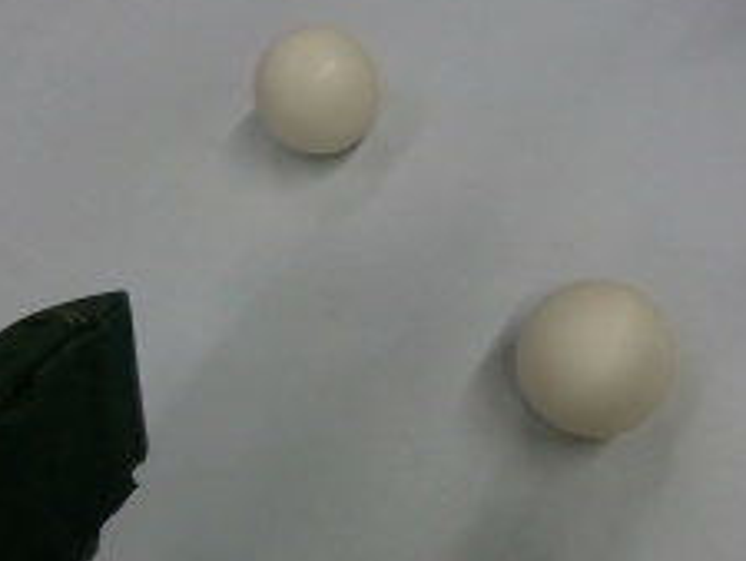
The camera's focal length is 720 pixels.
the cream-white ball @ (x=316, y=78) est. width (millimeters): 37
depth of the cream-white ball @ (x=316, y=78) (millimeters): 216
